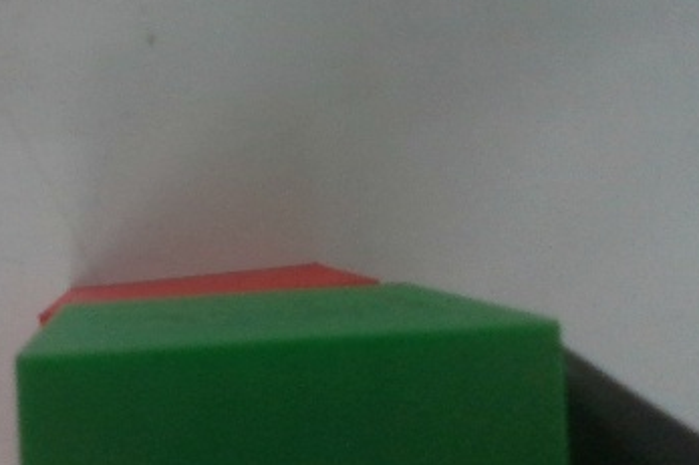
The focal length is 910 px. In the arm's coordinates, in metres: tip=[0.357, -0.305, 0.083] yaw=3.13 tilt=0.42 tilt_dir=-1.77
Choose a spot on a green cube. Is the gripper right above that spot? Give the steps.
Green cube: pixel (285, 419)
Spot straight below the gripper: (252, 410)
Offset right in the image ~ 0.000 m
Offset up in the image ~ 0.006 m
Image right, in the arm's axes = (cos(yaw), sin(yaw)) = (cos(3.13), sin(3.13)) = (-1.000, 0.012)
Image up, in the arm's axes = (-sin(yaw), cos(yaw)) = (-0.012, -1.000)
Move = offset right * image right + offset up * image up = 0.000 * (-1.000, 0.012) + 0.006 * (-0.012, -1.000) = (0.000, -0.006) m
Goal = tip + move = (0.357, -0.305) + (0.000, -0.006) = (0.357, -0.311) m
Distance to move = sqrt(0.000**2 + (-0.006)**2) = 0.006 m
Lined up (within 0.02 m)? 0.006 < 0.02, so yes
